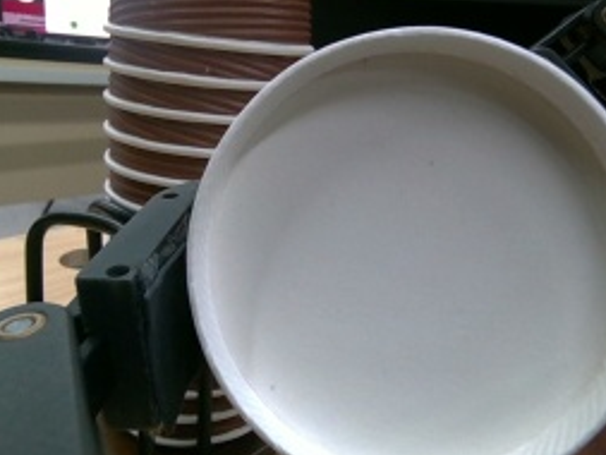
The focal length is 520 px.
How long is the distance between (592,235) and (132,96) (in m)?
0.179

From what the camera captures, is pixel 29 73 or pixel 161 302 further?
pixel 29 73

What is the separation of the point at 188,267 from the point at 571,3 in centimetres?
116.7

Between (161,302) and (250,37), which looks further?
(250,37)

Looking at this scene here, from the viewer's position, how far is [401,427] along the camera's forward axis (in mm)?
83

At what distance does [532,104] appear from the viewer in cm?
8.1

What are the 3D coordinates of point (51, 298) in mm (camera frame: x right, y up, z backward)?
(-190, -53, -415)

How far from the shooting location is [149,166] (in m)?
0.213

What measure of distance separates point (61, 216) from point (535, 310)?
194 mm

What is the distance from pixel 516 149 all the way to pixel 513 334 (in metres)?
0.031

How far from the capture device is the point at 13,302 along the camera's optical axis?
402mm

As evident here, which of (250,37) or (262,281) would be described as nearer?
(262,281)

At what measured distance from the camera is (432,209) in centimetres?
8.7

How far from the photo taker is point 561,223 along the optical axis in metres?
0.082

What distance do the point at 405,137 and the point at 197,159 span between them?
13.5 cm

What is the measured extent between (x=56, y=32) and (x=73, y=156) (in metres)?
0.523

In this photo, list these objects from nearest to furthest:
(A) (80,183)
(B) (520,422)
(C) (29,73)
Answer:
(B) (520,422) < (C) (29,73) < (A) (80,183)

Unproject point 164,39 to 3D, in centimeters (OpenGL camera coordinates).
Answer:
(-5.1, 6.9, -19.3)

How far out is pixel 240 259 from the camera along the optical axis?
0.290ft

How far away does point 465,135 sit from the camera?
0.281 feet

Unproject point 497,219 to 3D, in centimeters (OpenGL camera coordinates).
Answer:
(3.3, 0.1, -8.5)

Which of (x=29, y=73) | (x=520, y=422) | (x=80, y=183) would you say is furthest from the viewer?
(x=80, y=183)

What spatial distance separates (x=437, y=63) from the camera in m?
0.084
